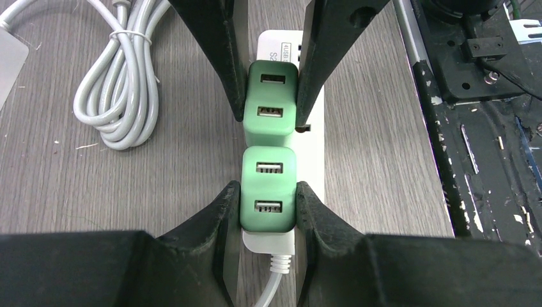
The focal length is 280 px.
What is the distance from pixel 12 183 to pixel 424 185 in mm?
306

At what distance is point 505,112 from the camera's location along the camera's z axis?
21.4cm

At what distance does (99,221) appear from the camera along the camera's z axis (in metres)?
0.20

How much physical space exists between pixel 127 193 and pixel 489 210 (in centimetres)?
26.2

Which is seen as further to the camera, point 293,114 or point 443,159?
point 443,159

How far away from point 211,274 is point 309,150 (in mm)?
125

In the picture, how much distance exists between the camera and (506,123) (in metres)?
0.21

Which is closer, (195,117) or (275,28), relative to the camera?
(195,117)

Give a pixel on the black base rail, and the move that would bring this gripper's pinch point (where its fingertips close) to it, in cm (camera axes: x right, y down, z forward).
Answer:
(473, 96), offset (16.0, -6.4, 6.3)

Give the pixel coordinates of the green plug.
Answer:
[268,167]

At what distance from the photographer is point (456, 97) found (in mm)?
213

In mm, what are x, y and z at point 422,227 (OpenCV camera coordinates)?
(107, 51, 193)

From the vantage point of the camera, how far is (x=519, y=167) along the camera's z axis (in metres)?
0.20

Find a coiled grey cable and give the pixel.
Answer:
[115, 96]

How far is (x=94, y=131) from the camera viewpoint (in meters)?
0.22

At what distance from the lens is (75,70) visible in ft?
0.76

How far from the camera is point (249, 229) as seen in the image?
121 millimetres

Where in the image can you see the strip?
[312, 160]

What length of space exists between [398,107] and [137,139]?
20.3 cm

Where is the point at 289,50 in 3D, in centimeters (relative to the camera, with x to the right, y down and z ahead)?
(1.4, -7.6, 20.1)

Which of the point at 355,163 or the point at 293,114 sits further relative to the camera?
the point at 355,163
